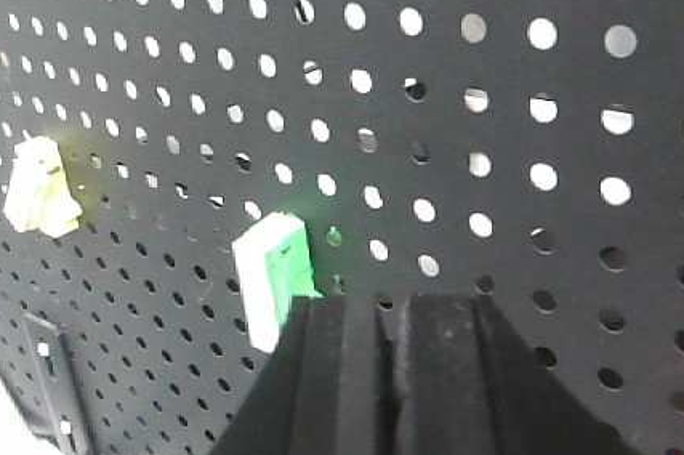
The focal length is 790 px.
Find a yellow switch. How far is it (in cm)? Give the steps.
Location: (42, 204)
Edges: (17, 144), (52, 237)
Apparent size = sqrt((52 - 17)^2 + (237 - 144)^2) = 99 px
True size ≈ 3.6 cm
Depth = focal length * true size / apparent size = 790 * 3.6 / 99 = 28.7 cm
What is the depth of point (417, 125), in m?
0.18
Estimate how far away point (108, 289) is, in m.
0.30
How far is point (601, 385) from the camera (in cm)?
18.2
